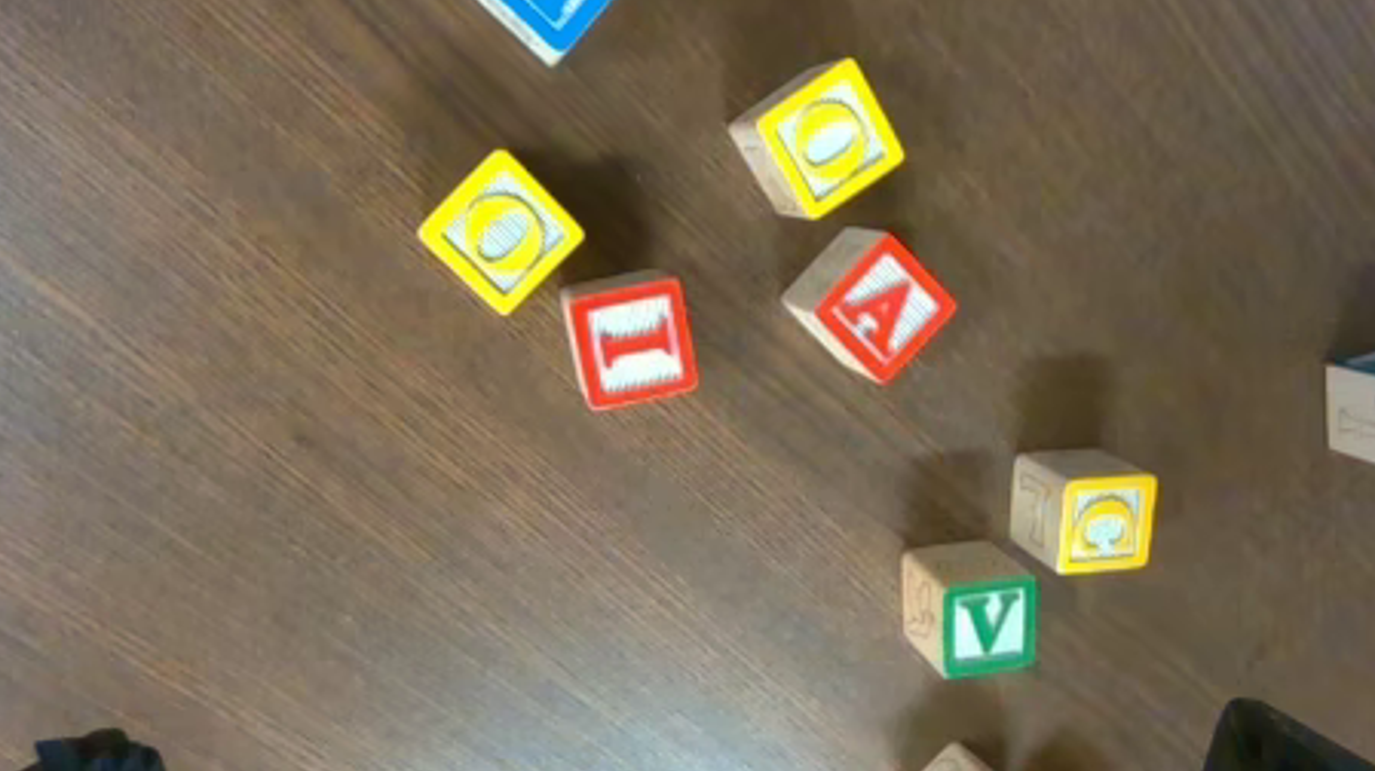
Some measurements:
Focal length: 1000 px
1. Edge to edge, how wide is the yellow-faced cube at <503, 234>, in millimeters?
31 millimeters
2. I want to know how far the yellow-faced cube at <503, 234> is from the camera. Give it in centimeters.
24.8 centimeters
